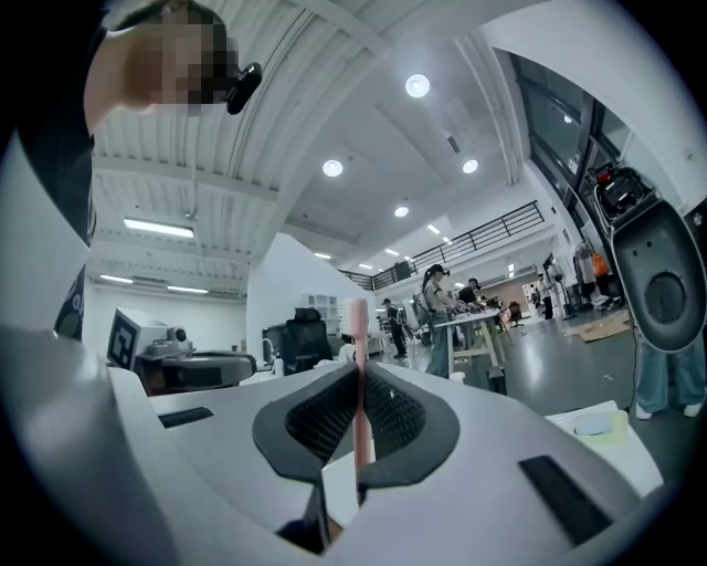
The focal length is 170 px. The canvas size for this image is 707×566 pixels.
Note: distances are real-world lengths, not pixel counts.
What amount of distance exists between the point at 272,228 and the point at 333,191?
13.182 ft

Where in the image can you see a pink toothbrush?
(356,326)

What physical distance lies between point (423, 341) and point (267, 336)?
17.622 feet

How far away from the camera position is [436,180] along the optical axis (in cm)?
513.7

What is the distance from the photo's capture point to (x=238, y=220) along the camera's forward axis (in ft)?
7.034

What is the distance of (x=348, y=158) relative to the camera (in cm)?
426.2

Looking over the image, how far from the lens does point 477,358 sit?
2.264 m

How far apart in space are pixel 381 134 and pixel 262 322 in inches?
208.16

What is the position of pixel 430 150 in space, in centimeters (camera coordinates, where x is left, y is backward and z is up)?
(-215.9, -403.3, 391.5)

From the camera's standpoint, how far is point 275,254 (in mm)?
3584

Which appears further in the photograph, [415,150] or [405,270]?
[405,270]

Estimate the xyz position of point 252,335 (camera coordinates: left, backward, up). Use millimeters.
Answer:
(1754, -2404, -906)

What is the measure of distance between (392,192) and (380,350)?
18.203 feet

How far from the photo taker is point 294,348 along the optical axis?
150.8cm

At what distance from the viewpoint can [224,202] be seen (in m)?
1.778

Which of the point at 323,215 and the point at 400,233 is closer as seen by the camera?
the point at 323,215

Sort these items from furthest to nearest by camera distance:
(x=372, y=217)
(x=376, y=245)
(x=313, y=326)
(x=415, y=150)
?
(x=376, y=245)
(x=372, y=217)
(x=415, y=150)
(x=313, y=326)

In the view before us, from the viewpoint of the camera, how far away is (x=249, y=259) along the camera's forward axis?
303.8 cm
